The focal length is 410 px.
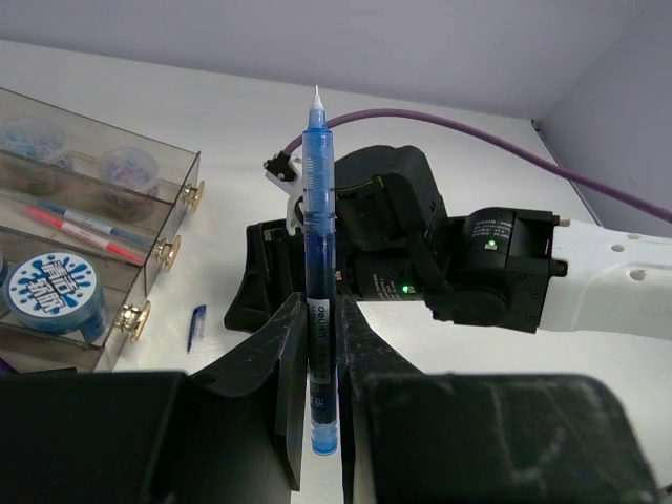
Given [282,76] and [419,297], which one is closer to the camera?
[419,297]

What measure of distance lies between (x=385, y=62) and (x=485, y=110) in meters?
0.286

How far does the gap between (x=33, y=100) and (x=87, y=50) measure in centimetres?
20.0

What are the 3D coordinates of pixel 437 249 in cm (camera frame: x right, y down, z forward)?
(6.6, -0.6, 27.7)

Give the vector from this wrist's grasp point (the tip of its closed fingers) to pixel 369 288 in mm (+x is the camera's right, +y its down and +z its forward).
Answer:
(29, 7, 164)

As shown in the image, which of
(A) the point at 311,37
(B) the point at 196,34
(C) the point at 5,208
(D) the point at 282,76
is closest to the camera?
(C) the point at 5,208

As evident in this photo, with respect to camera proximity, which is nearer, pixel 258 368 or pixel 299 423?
pixel 258 368

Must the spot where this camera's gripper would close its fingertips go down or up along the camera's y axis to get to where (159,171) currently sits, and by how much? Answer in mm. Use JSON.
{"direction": "up", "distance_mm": 109}

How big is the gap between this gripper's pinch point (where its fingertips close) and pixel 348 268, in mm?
168

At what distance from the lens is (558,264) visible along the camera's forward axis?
0.253m

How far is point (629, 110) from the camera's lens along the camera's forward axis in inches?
30.78

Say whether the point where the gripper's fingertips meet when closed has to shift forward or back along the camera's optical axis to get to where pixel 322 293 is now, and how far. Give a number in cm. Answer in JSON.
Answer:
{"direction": "back", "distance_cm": 1.9}

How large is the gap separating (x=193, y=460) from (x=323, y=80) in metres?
0.750

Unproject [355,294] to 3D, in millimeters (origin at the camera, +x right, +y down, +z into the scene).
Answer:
(13, 29, 323)

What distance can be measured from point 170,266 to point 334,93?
0.454 metres

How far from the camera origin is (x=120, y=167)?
0.426 meters

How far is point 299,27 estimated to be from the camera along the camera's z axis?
24.56 inches

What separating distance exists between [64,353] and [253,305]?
0.505 ft

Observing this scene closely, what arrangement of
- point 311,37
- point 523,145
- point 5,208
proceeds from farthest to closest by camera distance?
point 523,145, point 311,37, point 5,208

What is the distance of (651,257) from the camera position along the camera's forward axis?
239 millimetres

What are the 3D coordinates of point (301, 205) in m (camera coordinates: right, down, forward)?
(-0.030, -0.042, 0.331)

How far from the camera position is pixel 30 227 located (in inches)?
16.28

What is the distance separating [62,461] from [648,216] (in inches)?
37.11

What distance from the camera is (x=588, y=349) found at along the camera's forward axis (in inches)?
23.25

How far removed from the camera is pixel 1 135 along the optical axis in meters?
0.403

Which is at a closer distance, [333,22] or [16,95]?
[16,95]

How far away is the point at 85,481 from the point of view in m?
0.029
